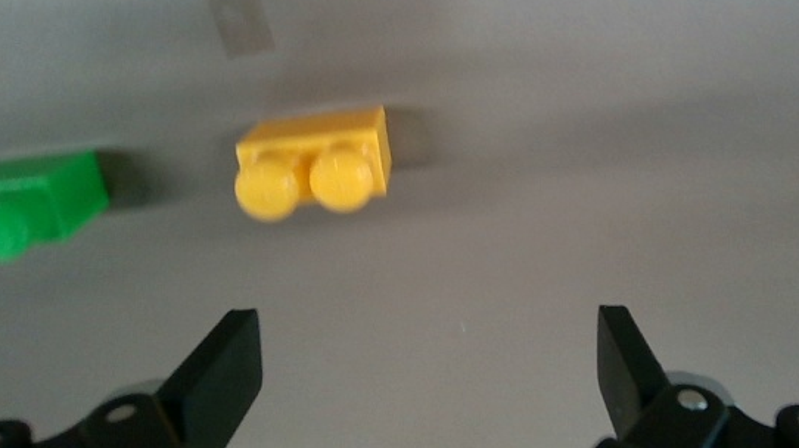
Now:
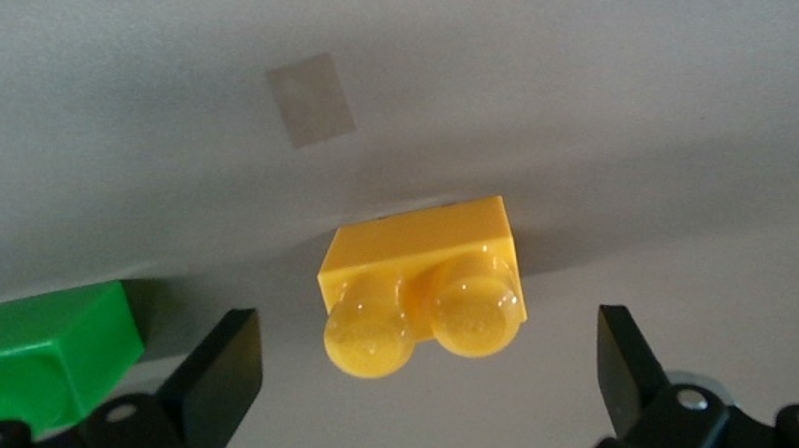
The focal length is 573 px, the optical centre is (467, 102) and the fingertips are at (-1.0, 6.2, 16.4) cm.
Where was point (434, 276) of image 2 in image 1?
[319, 155]
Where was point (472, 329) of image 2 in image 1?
[337, 189]
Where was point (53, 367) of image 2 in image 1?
[43, 198]
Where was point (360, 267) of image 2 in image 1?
[266, 143]
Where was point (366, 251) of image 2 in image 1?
[273, 133]
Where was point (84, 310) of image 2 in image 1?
[66, 164]
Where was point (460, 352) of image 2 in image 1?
[328, 205]
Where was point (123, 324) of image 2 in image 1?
[94, 181]
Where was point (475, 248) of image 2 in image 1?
[351, 137]
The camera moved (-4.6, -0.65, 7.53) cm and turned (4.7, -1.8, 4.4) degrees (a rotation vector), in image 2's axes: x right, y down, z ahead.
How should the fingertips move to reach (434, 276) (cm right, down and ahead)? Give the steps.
Same point in image 1: (319, 155)
Lens distortion: small
Corrected for the turn = (319, 155) rotated by (-4.7, 1.8, -4.4) degrees = (343, 213)
Disparity in x = 343 - 434 = -91 px
Pixels from centre = 343 - 467 = -124 px
Depth = (focal length * move right - pixels from centre * move ahead) / disparity = (573 * (-4.6) - (-124) * 7.53) / (-91) = (-2635.8 - (-933.72)) / (-91) = -1702.08 / (-91) = 18.7 cm
Right of the camera = (x - centre x) * depth / focal length = (434 - 467) * 18.7 / 573 = -1.1 cm
Down from the camera = (y - centre y) * depth / focal length = (276 - 102) * 18.7 / 573 = 5.7 cm
From the fingertips = (right, down, depth) - fingertips = (-1.1, 5.7, 18.7) - (-1.0, 6.2, 16.4) = (-0.1, -0.5, 2.3) cm
If I closed now, would that point be between the fingertips? no
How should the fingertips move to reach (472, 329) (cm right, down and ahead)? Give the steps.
Same point in image 1: (337, 189)
Lens distortion: small
Corrected for the turn = (337, 189) rotated by (-4.7, 1.8, -4.4) degrees = (363, 246)
Disparity in x = 363 - 472 = -109 px
Pixels from centre = 363 - 467 = -104 px
Depth = (focal length * move right - pixels from centre * move ahead) / disparity = (573 * (-4.6) - (-104) * 7.53) / (-109) = (-2635.8 - (-783.12)) / (-109) = -1852.68 / (-109) = 17.0 cm
Right of the camera = (x - centre x) * depth / focal length = (472 - 467) * 17.0 / 573 = 0.1 cm
Down from the camera = (y - centre y) * depth / focal length = (329 - 102) * 17.0 / 573 = 6.7 cm
From the fingertips = (right, down, depth) - fingertips = (0.1, 6.7, 17.0) - (-1.0, 6.2, 16.4) = (1.1, 0.5, 0.6) cm
If I closed now, would that point be between the fingertips? maybe
